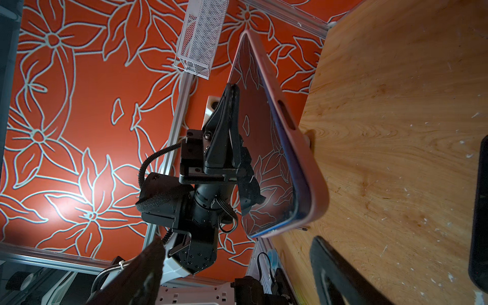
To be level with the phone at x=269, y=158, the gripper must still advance 3.1 cm.
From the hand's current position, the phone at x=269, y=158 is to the right.
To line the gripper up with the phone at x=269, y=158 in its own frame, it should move 1.8 cm right and 3.5 cm up.
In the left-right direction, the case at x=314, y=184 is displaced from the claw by 3.4 cm right.
